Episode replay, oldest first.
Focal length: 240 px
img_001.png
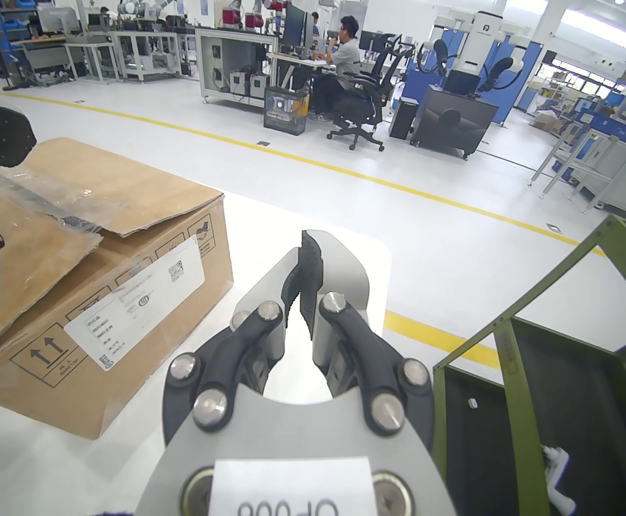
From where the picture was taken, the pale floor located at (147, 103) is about 3.0 metres away.
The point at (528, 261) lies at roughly 1.5 metres from the camera.
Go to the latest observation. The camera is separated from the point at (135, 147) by 2.1 metres.
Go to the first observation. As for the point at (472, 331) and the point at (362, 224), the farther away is the point at (362, 224).
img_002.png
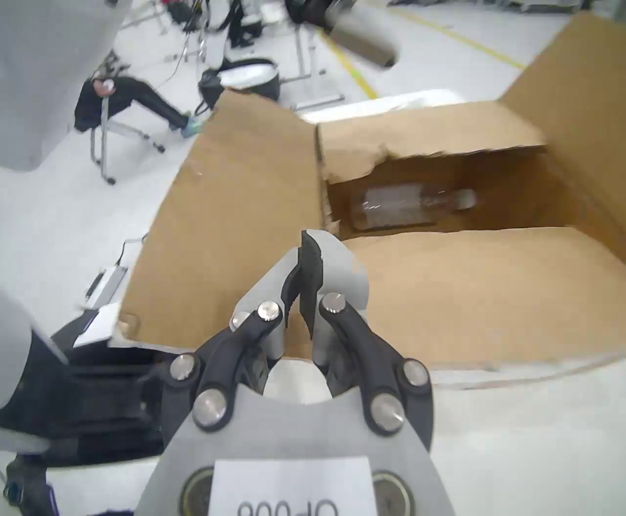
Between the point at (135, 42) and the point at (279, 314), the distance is 5.7 metres.
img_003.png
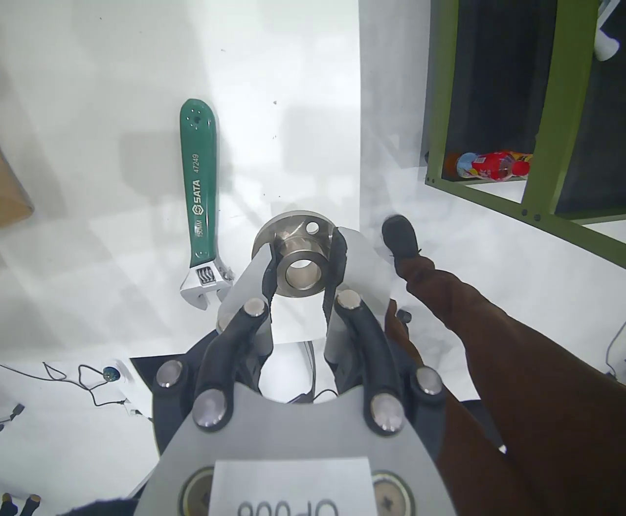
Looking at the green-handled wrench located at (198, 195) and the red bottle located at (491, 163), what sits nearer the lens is the green-handled wrench.
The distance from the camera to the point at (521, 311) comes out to 1.1 metres.
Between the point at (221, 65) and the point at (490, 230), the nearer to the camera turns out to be the point at (221, 65).
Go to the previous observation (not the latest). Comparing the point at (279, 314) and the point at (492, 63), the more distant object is the point at (492, 63).
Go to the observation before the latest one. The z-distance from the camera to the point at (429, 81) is 1.9 metres.
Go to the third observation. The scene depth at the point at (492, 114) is 0.6 metres.
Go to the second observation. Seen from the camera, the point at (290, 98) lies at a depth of 2.2 metres.
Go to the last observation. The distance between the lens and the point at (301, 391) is 0.7 metres.
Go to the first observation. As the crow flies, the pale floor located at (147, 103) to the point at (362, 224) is 3.4 metres.
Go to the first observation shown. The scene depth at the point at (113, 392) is 0.2 metres.
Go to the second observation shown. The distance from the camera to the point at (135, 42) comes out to 3.6 metres.
